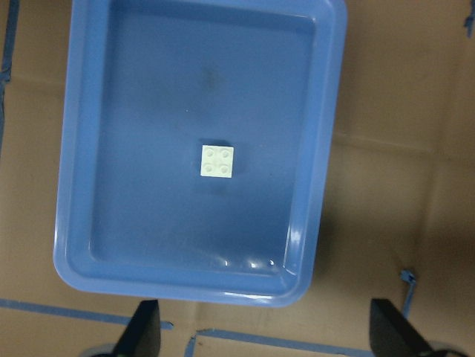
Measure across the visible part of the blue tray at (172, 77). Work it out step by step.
Real size ≈ 27.6 cm
Edges: (63, 134), (328, 155)
Apparent size = √((328 − 63)² + (155 − 134)²) = 266 px
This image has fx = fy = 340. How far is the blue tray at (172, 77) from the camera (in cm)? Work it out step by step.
Distance = focal length × real size / apparent size = 340 × 27.6 / 266 = 35.3 cm
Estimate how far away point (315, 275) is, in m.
0.412
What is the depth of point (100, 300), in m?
0.402
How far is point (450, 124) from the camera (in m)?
0.404
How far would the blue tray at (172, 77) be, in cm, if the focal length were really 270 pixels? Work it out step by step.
Distance = focal length × real size / apparent size = 270 × 27.6 / 266 = 28.0 cm
